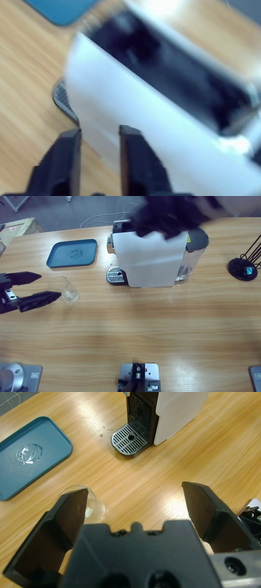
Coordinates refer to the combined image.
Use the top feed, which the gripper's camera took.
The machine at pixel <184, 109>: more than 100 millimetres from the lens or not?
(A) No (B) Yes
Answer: B
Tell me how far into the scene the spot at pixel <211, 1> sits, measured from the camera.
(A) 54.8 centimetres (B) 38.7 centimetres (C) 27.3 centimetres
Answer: A
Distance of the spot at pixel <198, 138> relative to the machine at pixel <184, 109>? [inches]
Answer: 1.0 inches
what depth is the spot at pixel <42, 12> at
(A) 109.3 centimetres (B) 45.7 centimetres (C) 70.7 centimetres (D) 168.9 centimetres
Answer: B
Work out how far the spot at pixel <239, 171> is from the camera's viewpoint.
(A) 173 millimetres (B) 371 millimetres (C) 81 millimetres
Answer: A
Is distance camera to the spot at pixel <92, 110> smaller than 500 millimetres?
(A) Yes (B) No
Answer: A
